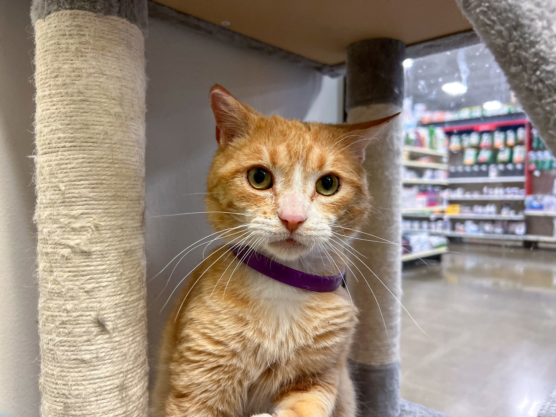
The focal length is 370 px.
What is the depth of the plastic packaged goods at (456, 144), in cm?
513.3
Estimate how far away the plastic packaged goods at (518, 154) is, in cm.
446.1
